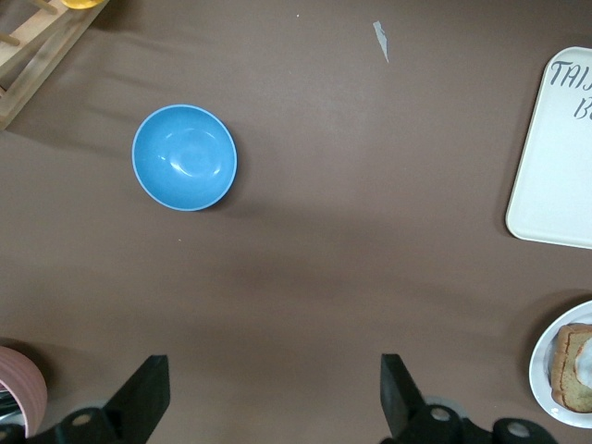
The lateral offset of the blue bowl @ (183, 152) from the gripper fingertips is 150 millimeters to the left.
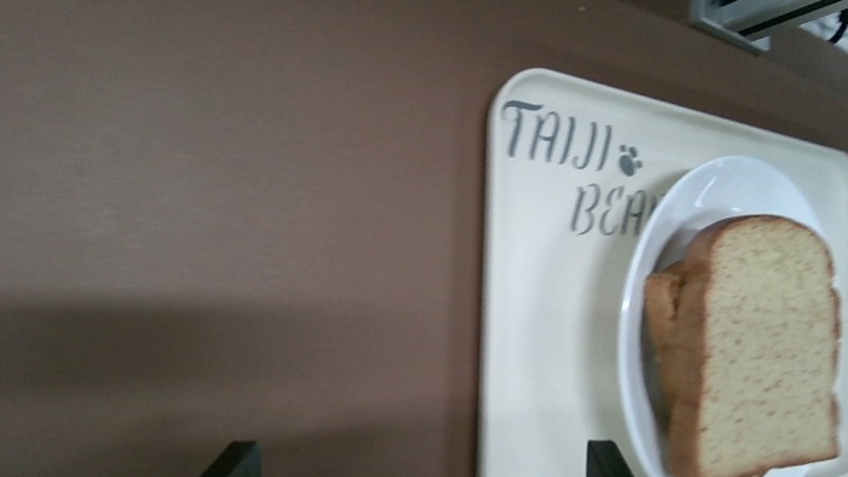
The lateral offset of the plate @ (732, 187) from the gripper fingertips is 183 millimeters to the right.
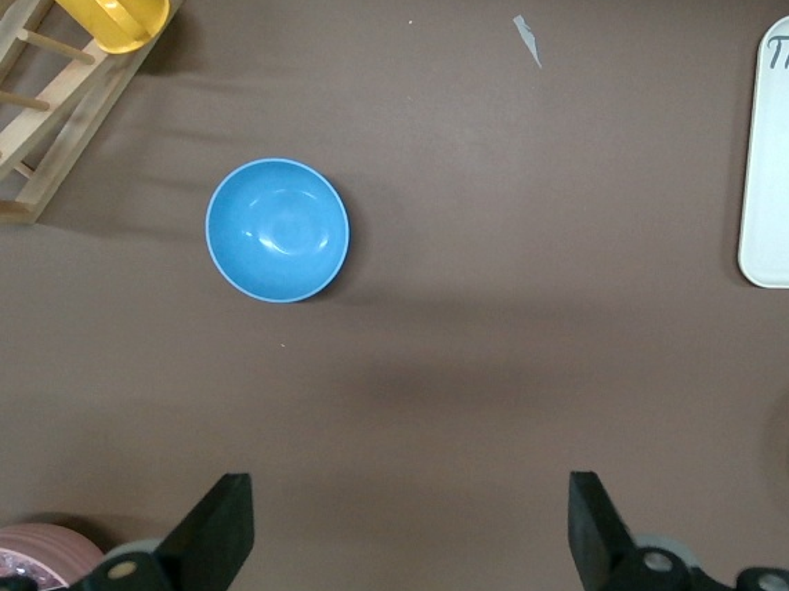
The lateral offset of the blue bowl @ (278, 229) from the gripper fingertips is 159 millimeters to the left.
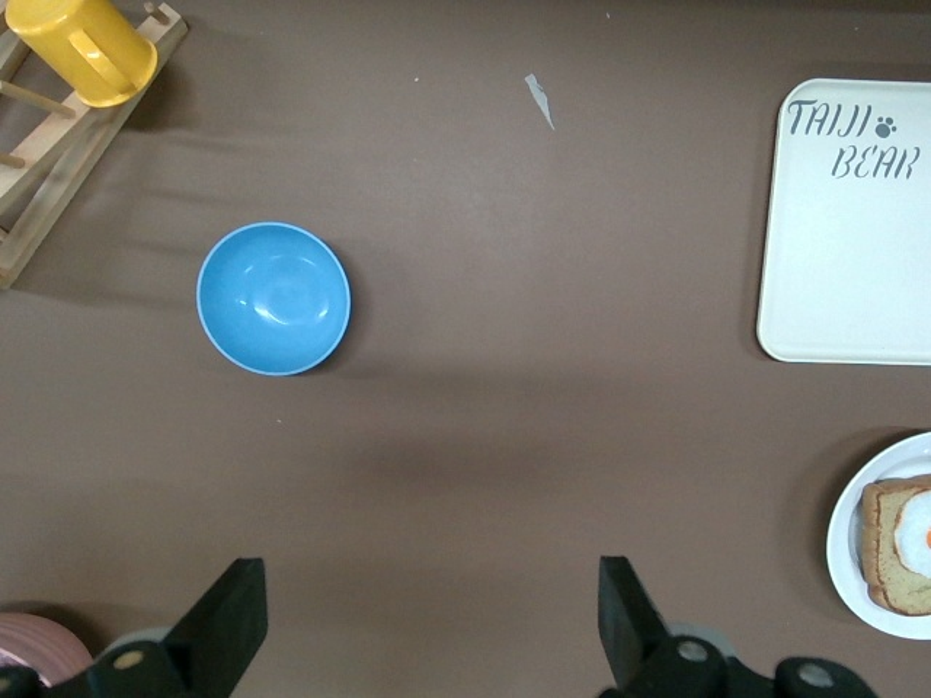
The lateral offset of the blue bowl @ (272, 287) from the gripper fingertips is 176 millimeters to the left.
